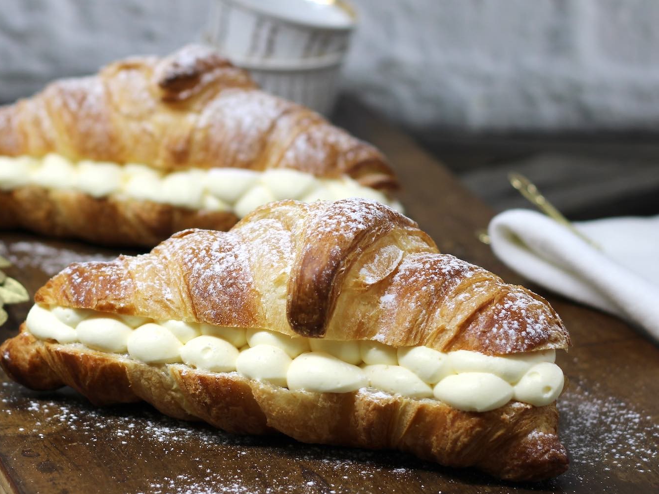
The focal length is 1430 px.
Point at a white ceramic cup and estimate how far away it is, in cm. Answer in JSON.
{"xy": [282, 32], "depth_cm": 59.1}
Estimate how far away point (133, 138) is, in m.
0.515
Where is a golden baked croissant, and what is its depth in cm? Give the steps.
Pixel: (310, 338)
Opposite edges: (37, 306), (559, 370)
Span in pixels = √((559 - 37)² + (370 - 306)²) = 526 px
Physical span ≈ 14.8 cm
Distance = focal length × physical span / span in pixels = 1430 × 14.8 / 526 = 40.2 cm
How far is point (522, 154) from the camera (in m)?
0.699
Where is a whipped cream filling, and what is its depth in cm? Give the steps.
Pixel: (315, 360)
Opposite edges: (26, 324), (561, 387)
Span in pixels = √((561 - 26)² + (387 - 324)²) = 539 px
Physical span ≈ 15.1 cm
Distance = focal length × physical span / span in pixels = 1430 × 15.1 / 539 = 40.1 cm
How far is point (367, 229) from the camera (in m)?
0.403
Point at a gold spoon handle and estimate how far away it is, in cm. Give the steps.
Pixel: (542, 204)
Opposite edges: (508, 180), (600, 248)
Span in pixels = √((600 - 508)² + (248 - 180)²) = 114 px
Physical span ≈ 4.2 cm
Distance = focal length × physical span / span in pixels = 1430 × 4.2 / 114 = 52.7 cm
